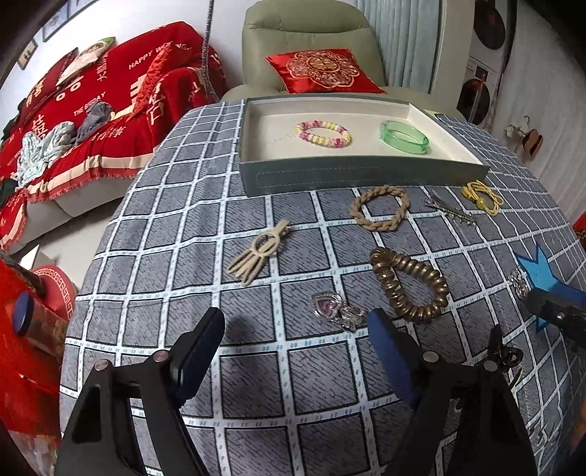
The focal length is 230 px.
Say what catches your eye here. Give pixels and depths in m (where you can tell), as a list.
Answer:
- blue star [538, 271]
- desk [256, 366]: 0.110 m

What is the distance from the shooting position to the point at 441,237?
6.40 inches

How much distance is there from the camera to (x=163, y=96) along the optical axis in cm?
56.8

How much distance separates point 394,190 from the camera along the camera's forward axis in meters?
0.188

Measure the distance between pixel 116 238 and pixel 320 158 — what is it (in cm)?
19.8

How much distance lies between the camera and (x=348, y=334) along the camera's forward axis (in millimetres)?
120

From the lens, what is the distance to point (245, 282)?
0.464 feet

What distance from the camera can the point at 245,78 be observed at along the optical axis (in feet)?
2.902

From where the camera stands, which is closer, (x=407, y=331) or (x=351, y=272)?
(x=407, y=331)

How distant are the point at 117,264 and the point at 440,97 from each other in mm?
1515

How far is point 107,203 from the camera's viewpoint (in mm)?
1025

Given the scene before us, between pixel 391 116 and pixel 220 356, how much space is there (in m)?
0.424

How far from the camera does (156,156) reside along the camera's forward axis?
243 mm

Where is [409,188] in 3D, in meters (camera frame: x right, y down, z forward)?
(0.114, -0.062, 0.200)

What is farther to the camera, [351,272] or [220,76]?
[220,76]

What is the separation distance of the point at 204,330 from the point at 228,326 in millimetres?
38

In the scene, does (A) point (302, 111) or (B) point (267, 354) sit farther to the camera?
(A) point (302, 111)

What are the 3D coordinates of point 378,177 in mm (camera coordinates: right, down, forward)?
(75, -67, 190)
